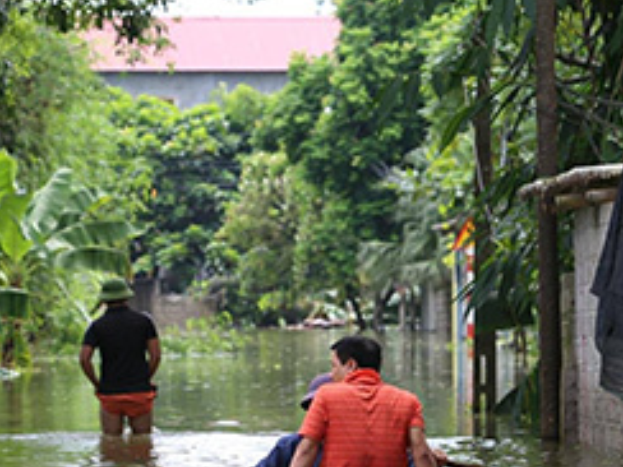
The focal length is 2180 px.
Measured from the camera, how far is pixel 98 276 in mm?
53125

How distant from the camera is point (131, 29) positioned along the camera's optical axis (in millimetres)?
28028

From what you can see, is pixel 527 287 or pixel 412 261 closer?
pixel 527 287

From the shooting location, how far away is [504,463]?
18876 mm

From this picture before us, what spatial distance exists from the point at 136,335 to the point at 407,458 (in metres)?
8.19

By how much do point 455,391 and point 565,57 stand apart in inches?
426

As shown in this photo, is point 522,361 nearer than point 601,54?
No

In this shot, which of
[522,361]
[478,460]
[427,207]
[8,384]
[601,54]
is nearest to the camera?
[478,460]

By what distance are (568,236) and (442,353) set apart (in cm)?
3251

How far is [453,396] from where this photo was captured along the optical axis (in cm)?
3177

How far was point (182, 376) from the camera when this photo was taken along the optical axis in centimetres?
4158

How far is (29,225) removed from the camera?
39.7 metres

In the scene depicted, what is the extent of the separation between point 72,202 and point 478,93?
19.0 m

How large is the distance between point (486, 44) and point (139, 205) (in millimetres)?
37419

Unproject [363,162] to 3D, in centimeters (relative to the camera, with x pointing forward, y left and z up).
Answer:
(7785, -187, 255)

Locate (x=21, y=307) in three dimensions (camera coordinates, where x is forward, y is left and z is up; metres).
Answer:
(36.53, 4.87, -1.24)

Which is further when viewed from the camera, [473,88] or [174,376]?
[174,376]

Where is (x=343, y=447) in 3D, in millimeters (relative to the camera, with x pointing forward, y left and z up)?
(12681, -186, -1250)

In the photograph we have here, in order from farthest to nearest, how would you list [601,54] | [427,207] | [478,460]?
[427,207], [601,54], [478,460]

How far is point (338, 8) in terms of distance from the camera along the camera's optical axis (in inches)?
3125

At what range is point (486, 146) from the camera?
27080mm

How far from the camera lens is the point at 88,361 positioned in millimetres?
20745

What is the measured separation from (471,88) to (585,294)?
5.33 meters
